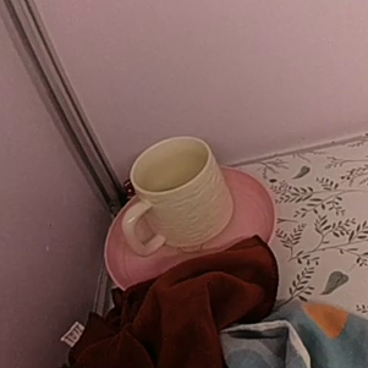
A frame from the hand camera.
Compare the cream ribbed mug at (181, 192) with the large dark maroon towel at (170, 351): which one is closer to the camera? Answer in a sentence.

Pretty sure it's the large dark maroon towel.

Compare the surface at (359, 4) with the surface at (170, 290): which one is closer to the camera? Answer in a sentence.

Pretty sure it's the surface at (170, 290).

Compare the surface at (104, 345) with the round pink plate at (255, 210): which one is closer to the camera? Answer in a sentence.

Pretty sure it's the surface at (104, 345).

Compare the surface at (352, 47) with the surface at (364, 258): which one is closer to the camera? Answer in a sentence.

Pretty sure it's the surface at (364, 258).

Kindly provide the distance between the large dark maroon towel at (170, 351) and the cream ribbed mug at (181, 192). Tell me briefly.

Close to 16 cm.

